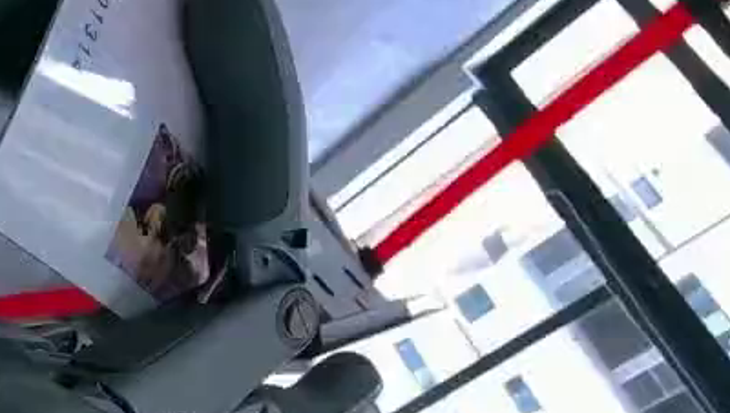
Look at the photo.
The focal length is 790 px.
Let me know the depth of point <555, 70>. Somewhere near 3.61 m.
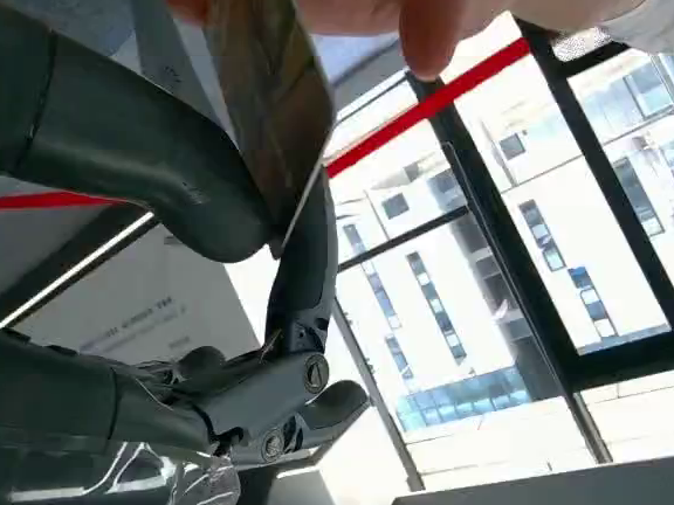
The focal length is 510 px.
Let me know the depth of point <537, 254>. Somewhere near 3.41 m.
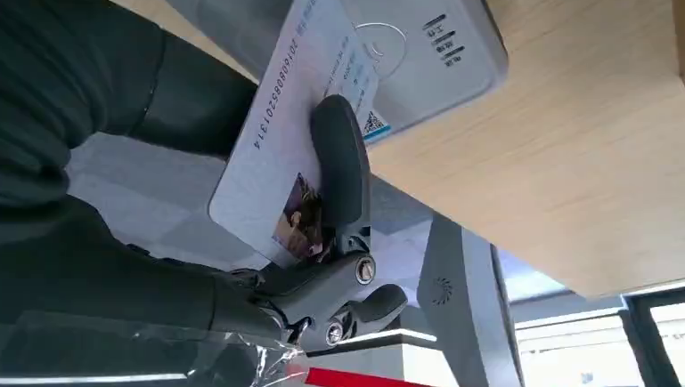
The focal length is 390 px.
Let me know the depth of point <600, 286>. Somewhere near 0.41 m.
